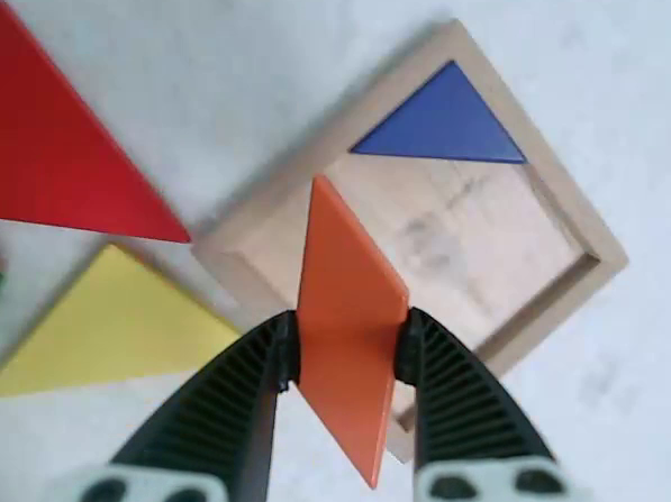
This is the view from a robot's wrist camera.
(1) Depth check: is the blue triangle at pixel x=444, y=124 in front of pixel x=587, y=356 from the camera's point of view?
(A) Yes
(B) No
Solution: (A)
